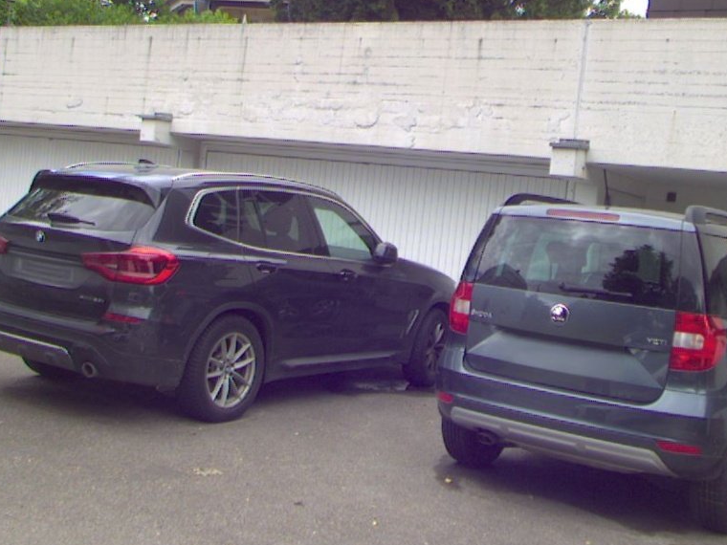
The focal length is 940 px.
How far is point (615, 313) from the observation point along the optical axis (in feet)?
15.9

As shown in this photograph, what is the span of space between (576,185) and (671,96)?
146cm

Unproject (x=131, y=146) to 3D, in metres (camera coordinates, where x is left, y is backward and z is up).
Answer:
(3.17, -12.96, 1.66)

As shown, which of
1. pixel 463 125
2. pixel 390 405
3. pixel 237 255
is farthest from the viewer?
pixel 463 125

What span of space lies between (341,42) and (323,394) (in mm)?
4256

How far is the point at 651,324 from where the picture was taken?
15.7 ft

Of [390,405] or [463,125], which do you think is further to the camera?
[463,125]

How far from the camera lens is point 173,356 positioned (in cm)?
590

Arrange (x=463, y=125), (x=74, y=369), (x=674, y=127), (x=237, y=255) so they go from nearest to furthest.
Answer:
(x=74, y=369)
(x=237, y=255)
(x=674, y=127)
(x=463, y=125)

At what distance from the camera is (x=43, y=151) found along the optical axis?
1392 cm

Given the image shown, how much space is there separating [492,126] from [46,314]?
5034 millimetres

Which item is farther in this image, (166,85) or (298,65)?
(166,85)

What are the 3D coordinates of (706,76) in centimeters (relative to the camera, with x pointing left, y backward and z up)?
(-307, -837, 170)

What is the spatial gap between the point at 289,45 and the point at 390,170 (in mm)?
1813

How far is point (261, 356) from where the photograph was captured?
21.7 ft

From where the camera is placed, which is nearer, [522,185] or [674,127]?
[674,127]

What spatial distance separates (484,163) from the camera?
10.2m

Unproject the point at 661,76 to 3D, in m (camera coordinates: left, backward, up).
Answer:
(-2.73, -8.57, 1.73)

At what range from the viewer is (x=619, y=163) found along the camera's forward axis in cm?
879

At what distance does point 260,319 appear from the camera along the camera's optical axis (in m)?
6.61

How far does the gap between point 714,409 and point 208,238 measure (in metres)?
3.26

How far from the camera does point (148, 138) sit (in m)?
11.6

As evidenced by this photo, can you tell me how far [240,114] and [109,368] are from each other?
6.00 metres
